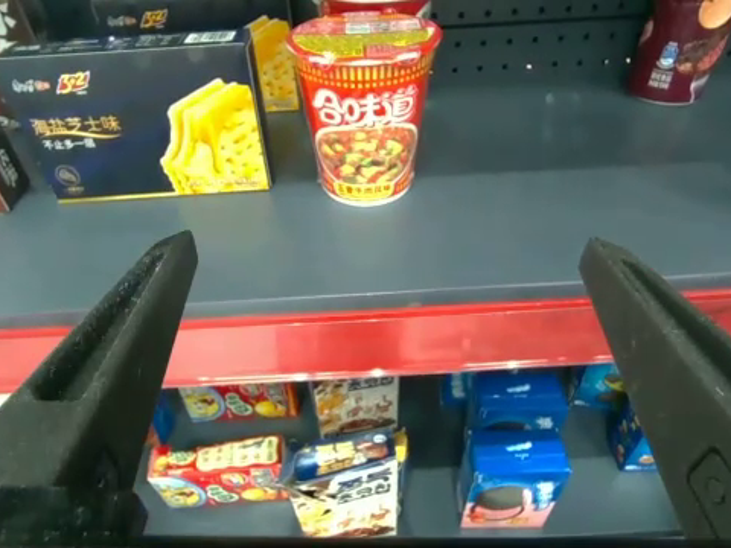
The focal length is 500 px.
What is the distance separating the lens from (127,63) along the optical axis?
28.0 centimetres

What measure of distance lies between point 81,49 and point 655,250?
357 mm

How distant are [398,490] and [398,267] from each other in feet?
0.991

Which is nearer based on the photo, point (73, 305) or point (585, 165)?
point (73, 305)

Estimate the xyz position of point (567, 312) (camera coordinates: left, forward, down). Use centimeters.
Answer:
(-11.0, 27.3, 2.1)

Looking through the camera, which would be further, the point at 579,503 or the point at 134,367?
the point at 579,503

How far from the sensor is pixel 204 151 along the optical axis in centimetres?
31.8

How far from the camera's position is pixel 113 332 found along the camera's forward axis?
0.090 meters

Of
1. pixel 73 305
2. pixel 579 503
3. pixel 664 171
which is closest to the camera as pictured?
pixel 73 305

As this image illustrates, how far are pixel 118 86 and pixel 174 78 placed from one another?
0.110 ft

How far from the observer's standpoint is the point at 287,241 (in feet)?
0.999

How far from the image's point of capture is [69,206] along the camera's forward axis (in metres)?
0.332

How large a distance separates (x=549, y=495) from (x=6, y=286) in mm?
493

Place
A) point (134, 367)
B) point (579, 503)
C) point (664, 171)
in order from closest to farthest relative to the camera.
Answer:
point (134, 367)
point (664, 171)
point (579, 503)

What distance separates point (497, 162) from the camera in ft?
1.233

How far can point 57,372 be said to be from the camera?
8.0 cm

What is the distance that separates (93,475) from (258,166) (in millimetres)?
278

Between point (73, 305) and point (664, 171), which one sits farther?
point (664, 171)

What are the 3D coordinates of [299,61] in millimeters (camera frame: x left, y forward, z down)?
(36, 270, -115)

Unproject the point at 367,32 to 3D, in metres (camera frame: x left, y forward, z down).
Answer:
(-0.002, 0.290, -0.140)

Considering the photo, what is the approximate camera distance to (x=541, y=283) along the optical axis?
280 mm

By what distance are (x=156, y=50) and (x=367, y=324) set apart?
195 mm

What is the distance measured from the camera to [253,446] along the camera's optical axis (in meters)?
0.527
